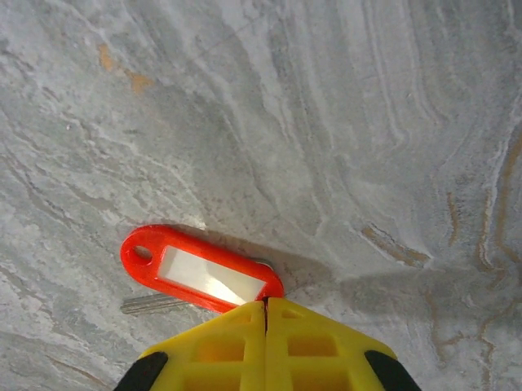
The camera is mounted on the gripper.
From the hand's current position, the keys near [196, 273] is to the left.
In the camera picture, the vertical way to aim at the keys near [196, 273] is up.
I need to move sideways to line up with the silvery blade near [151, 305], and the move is 38 mm to the left.
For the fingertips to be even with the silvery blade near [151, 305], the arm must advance 10 mm.
